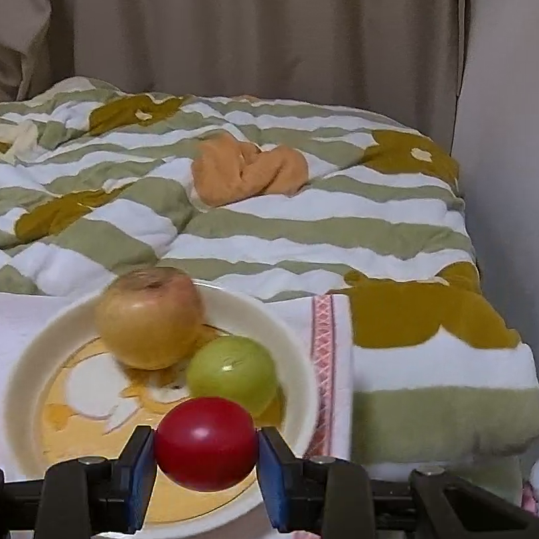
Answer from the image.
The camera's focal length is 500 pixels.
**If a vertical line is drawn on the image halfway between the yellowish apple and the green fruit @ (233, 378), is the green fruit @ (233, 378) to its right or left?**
Right.

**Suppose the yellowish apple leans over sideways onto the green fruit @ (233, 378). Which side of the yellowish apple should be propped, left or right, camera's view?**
Right.

